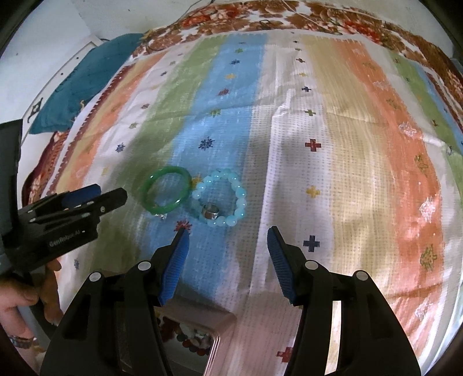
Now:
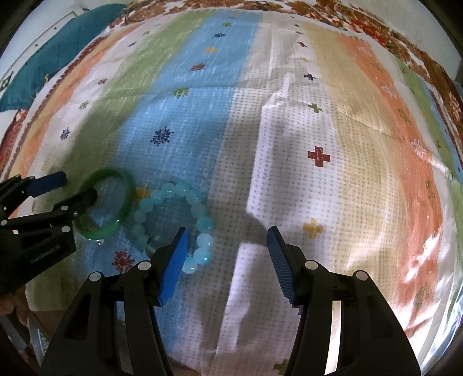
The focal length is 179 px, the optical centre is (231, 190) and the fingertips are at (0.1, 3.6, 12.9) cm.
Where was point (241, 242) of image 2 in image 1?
[263, 201]
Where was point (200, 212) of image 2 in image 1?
[237, 186]
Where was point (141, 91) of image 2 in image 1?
[183, 113]
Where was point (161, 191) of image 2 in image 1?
[211, 177]
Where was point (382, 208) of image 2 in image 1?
[368, 177]
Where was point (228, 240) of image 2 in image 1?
[256, 202]
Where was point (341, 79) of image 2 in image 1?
[333, 86]
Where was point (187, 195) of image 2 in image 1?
[228, 177]
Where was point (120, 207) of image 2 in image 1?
[180, 191]
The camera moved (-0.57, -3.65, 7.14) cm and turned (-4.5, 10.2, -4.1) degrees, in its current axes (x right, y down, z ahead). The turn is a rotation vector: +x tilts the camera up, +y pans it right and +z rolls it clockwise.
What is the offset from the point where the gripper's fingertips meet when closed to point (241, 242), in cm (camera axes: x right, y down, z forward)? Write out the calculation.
In image 1: (263, 201)
Lens distortion: small
With the camera's turn undone = (263, 201) rotated by (4.5, -10.2, 4.1) degrees = (230, 188)
Shift in y = 188 − 242 = -54 px
Pixels from centre = 188 − 190 = -2 px
Depth = (focal length × move down − pixels from centre × move ahead) / shift = (179 × (-3.65) − (-2) × 7.14) / (-54) = (-653.35 − (-14.28)) / (-54) = -639.07 / (-54) = 11.8 cm
Right of the camera = (x − centre x) × depth / focal length = (241 − 231) × 11.8 / 179 = 0.7 cm
Down from the camera = (y − centre y) × depth / focal length = (242 − 190) × 11.8 / 179 = 3.4 cm
From the fingertips = (right, down, depth) − fingertips = (0.7, 3.4, 11.8) − (0.1, 3.6, 12.9) = (0.6, -0.2, -1.1) cm
Between the fingers? yes
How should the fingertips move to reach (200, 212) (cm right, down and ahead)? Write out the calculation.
In image 1: (237, 186)
Lens distortion: small
With the camera's turn undone = (237, 186) rotated by (4.5, -10.2, 4.1) degrees = (206, 171)
Shift in y = 171 − 212 = -41 px
Pixels from centre = 171 − 190 = -19 px
Depth = (focal length × move down − pixels from centre × move ahead) / shift = (179 × (-3.65) − (-19) × 7.14) / (-41) = (-653.35 − (-135.66)) / (-41) = -517.69 / (-41) = 12.6 cm
Right of the camera = (x − centre x) × depth / focal length = (200 − 231) × 12.6 / 179 = -2.2 cm
Down from the camera = (y − centre y) × depth / focal length = (212 − 190) × 12.6 / 179 = 1.5 cm
From the fingertips = (right, down, depth) − fingertips = (-2.2, 1.5, 12.6) − (0.1, 3.6, 12.9) = (-2.3, -2.1, -0.3) cm
Between the fingers? no
